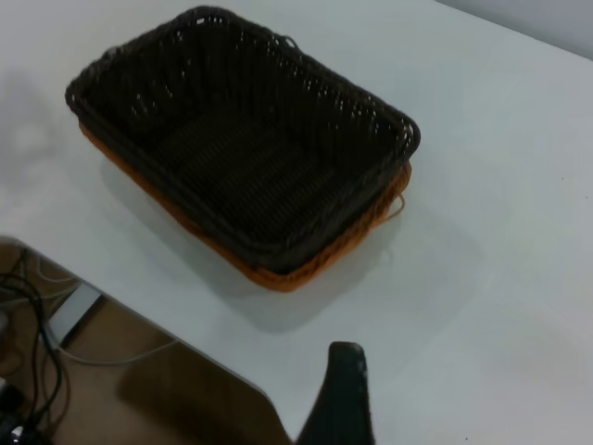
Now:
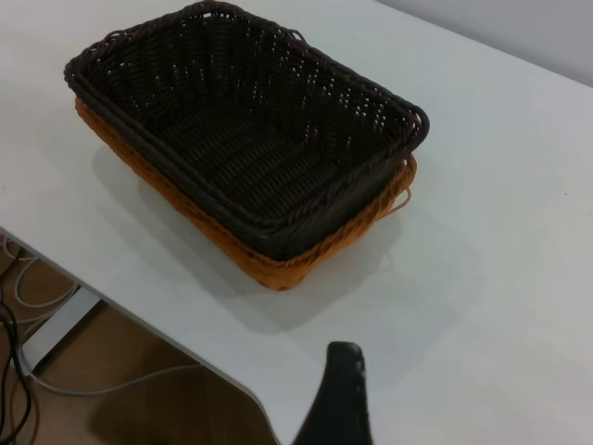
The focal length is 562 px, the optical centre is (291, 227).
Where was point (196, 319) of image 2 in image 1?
[208, 323]
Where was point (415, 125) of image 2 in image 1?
[407, 136]
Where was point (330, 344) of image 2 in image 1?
[332, 344]
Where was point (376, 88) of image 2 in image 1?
[370, 97]
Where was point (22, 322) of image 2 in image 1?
[47, 297]
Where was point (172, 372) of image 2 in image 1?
hidden
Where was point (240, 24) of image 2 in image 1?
[233, 29]
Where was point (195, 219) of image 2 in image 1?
[200, 237]
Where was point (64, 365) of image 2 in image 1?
[89, 337]
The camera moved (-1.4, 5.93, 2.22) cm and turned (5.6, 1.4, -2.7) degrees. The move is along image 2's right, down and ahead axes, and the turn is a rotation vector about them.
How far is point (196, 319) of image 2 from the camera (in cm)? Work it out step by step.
Same point in image 1: (208, 323)
Lens distortion: small
With the camera's turn undone = (208, 323) rotated by (-5.6, -1.4, 2.7) degrees = (186, 377)
Parallax in y = 377 − 319 = 58 px
Pixels from centre = 377 − 227 = 150 px
Depth = (focal length × move down − pixels from centre × move ahead) ÷ parallax = (562 × 5.93 − 150 × 2.22) ÷ 58 = (3332.66 − 333) ÷ 58 = 2999.66 ÷ 58 = 51.7 cm
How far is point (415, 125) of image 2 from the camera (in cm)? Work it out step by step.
Same point in image 1: (407, 136)
Lens distortion: small
With the camera's turn undone = (407, 136) rotated by (-5.6, -1.4, 2.7) degrees = (394, 197)
Parallax in y = 197 − 125 = 72 px
Pixels from centre = 197 − 227 = -30 px
Depth = (focal length × move down − pixels from centre × move ahead) ÷ parallax = (562 × 5.93 − (-30) × 2.22) ÷ 72 = (3332.66 − (-66.6)) ÷ 72 = 3399.26 ÷ 72 = 47.2 cm
